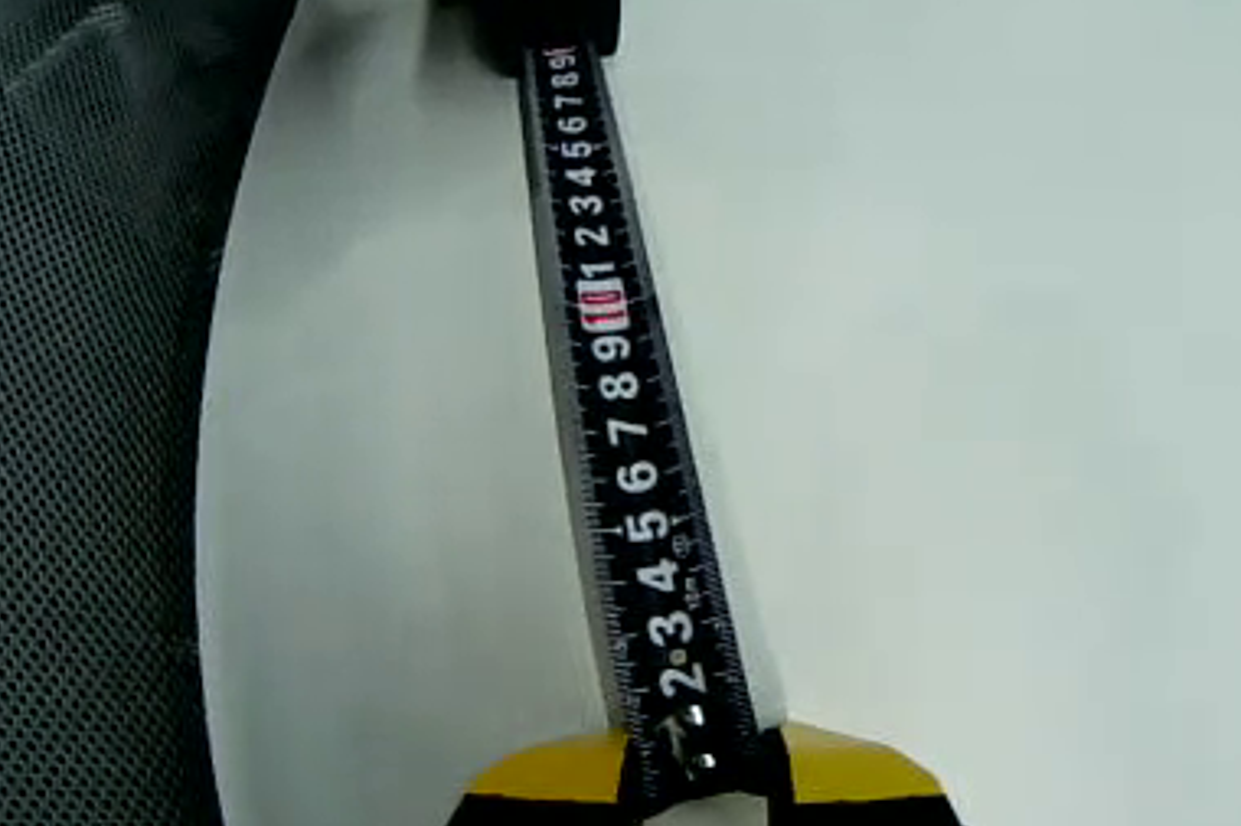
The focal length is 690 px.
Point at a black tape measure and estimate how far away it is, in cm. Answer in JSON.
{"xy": [654, 592], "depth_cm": 12.2}
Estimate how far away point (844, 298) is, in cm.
16.0
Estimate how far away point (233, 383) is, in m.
0.16
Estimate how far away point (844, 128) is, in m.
0.18
